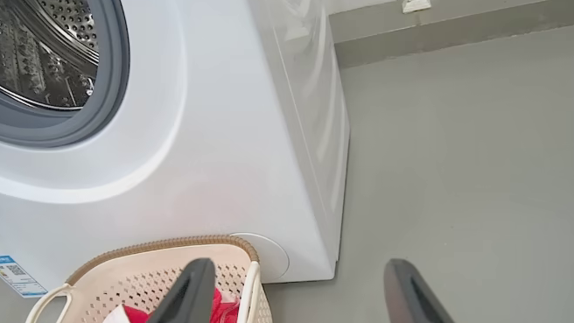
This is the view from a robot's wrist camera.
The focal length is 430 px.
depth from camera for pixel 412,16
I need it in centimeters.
114
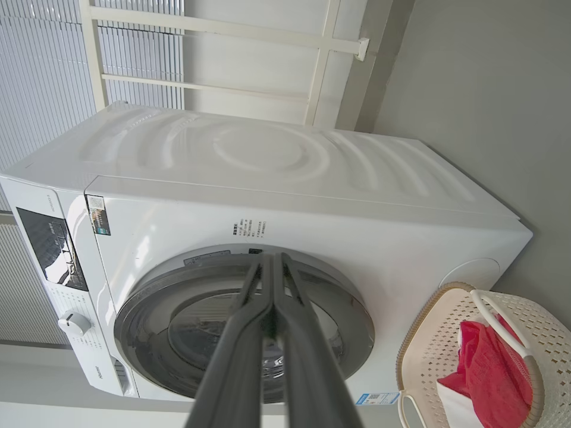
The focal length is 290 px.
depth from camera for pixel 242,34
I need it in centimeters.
100
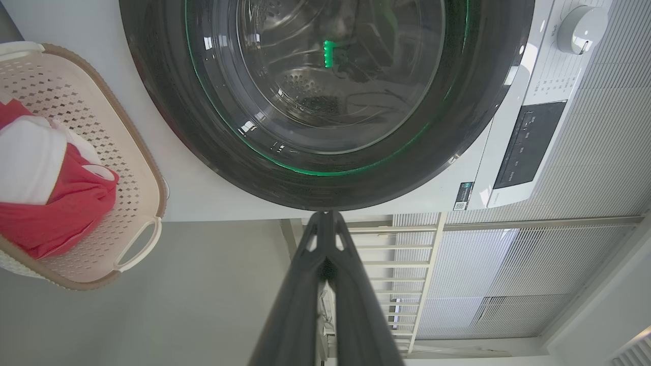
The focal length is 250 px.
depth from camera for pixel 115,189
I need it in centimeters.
37
